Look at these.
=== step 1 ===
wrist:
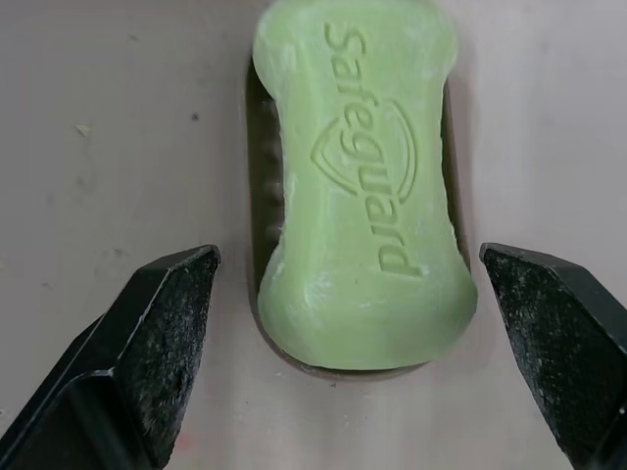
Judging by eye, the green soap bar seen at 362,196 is 8.3 centimetres from the camera.
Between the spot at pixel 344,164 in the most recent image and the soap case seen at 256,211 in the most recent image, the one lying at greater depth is the soap case seen at 256,211 in the most recent image.
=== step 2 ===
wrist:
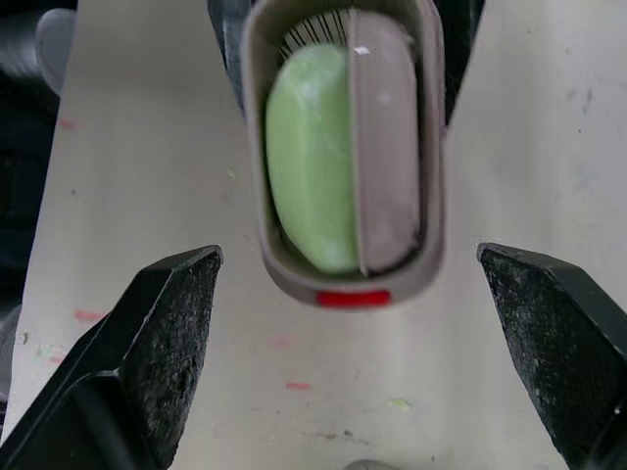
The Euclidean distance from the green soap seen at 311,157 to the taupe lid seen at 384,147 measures 1.4 centimetres.
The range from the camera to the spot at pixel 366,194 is 7.2 centimetres.
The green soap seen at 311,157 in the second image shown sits 7.5 centimetres from the camera.
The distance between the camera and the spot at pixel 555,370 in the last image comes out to 7.0 centimetres.
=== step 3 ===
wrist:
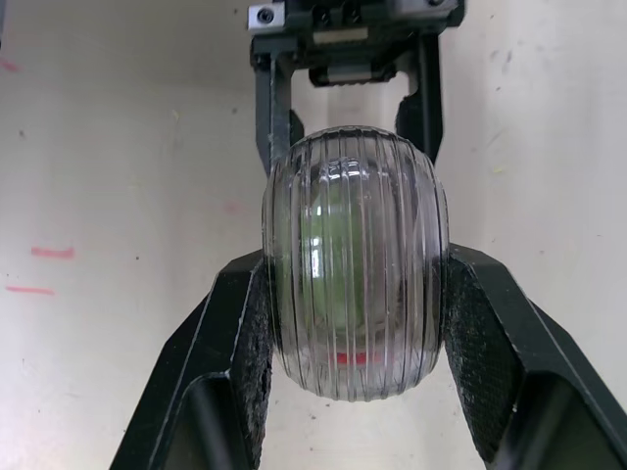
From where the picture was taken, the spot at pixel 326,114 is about 20.2 centimetres away.
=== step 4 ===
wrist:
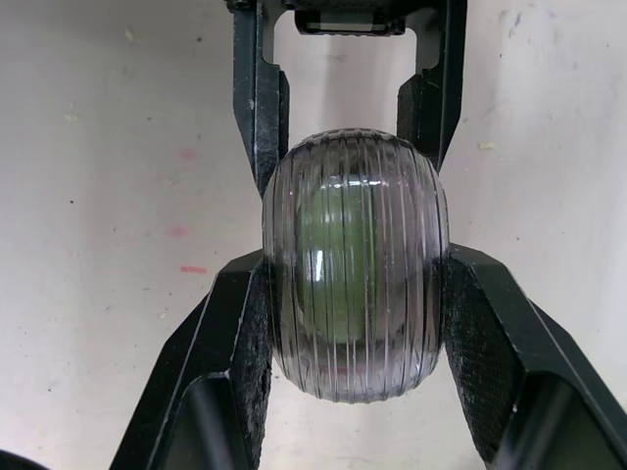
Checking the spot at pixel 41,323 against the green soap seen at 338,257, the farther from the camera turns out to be the spot at pixel 41,323.
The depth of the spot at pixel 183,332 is 6.7 centimetres.
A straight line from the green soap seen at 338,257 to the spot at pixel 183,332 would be 3.4 centimetres long.
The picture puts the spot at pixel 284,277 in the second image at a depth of 7.9 centimetres.
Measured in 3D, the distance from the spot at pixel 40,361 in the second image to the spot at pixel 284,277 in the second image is 17.2 centimetres.
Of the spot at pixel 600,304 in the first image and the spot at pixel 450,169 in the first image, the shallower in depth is the spot at pixel 600,304 in the first image.
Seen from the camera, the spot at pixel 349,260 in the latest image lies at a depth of 8.0 centimetres.
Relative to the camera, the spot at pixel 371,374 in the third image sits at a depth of 8.7 centimetres.
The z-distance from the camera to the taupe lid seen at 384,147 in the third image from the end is 7.1 centimetres.
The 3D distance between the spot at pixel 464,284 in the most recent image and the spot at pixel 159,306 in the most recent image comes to 14.9 centimetres.
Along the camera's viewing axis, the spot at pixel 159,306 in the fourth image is 18.1 centimetres out.
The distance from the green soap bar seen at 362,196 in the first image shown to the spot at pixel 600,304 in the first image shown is 4.7 centimetres.
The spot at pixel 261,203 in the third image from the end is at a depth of 8.4 centimetres.
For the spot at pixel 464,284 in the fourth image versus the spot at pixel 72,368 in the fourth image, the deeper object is the spot at pixel 72,368 in the fourth image.
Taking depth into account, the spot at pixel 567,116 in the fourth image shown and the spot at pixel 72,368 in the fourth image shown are 28.5 centimetres apart.
